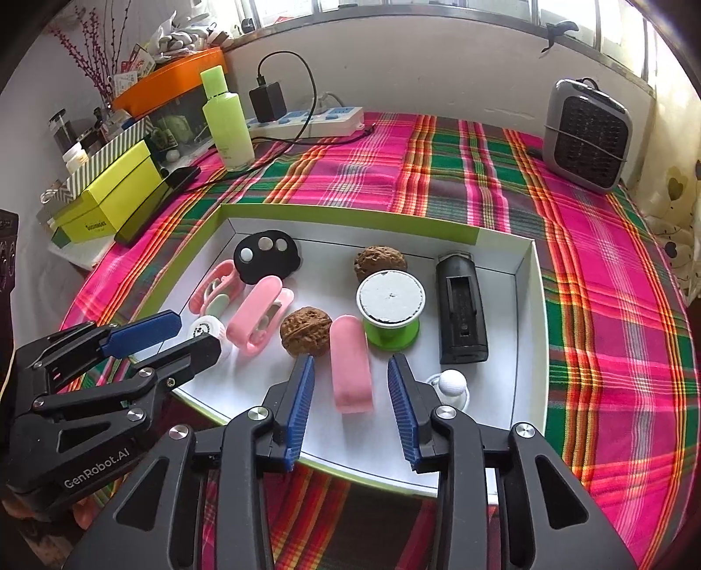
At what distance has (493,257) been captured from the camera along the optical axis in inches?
6.22

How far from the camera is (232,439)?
0.204 feet

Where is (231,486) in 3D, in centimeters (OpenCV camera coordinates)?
(-2.7, 4.5, 4.7)

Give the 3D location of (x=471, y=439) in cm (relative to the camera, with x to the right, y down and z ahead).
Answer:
(3.6, 4.2, 6.4)

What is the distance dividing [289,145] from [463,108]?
341mm

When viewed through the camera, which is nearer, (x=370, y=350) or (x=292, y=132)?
(x=370, y=350)

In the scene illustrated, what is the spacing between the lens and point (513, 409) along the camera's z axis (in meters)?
0.115

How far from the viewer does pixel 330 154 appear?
29.9 centimetres

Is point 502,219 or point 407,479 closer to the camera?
point 407,479

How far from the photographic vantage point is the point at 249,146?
30.6 centimetres

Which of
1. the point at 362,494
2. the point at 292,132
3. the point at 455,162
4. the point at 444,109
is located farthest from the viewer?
the point at 444,109

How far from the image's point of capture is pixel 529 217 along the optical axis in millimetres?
196

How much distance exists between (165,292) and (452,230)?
0.203 metres

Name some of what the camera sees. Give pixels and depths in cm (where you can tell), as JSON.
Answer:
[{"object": "black lighter", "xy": [461, 316], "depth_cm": 13.1}, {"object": "pink clip", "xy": [351, 373], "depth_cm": 11.8}, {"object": "small white knob", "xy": [452, 382], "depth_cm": 10.2}, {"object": "black key fob", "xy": [266, 255], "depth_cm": 17.7}, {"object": "green spool", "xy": [391, 310], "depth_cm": 12.6}, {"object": "small grey heater", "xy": [588, 137]}]

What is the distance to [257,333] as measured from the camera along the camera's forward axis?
0.500 feet

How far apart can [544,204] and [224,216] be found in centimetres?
30.6

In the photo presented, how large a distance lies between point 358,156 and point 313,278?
0.184m

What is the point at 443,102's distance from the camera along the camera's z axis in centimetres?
39.4
